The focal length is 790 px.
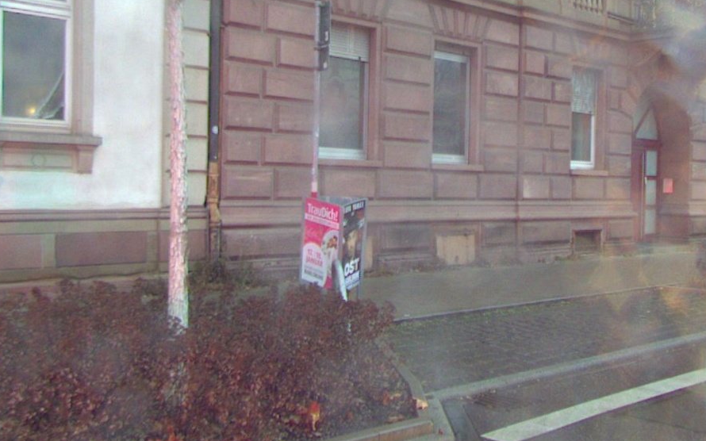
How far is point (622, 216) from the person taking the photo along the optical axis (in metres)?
15.8

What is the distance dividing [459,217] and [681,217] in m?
7.66

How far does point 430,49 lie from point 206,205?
451cm

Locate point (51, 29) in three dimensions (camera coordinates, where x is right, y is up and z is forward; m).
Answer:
(-3.42, 2.09, 8.95)

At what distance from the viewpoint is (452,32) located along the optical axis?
1271 cm

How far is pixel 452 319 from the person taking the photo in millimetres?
8658

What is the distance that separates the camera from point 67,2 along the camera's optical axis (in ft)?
29.8

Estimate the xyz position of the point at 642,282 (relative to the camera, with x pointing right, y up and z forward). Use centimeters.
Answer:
(431, -88, 1169)

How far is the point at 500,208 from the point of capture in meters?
13.6

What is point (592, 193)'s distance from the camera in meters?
15.2

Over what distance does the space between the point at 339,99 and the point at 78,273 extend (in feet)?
14.8

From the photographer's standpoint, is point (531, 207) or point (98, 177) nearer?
point (98, 177)

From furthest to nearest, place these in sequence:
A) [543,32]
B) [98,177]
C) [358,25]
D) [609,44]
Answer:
[609,44], [543,32], [358,25], [98,177]

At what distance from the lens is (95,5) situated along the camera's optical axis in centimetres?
909

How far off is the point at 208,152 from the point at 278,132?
1.07 meters

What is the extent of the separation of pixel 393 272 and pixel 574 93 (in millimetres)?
5777

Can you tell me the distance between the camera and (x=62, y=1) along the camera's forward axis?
355 inches

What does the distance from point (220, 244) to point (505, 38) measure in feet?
21.2

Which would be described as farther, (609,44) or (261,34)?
(609,44)

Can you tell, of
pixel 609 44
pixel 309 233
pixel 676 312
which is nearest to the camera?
pixel 309 233

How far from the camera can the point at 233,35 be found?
10081 mm

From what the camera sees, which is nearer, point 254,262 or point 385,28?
point 254,262

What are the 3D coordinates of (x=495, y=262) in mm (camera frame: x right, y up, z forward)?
(2404, -675, 13270)
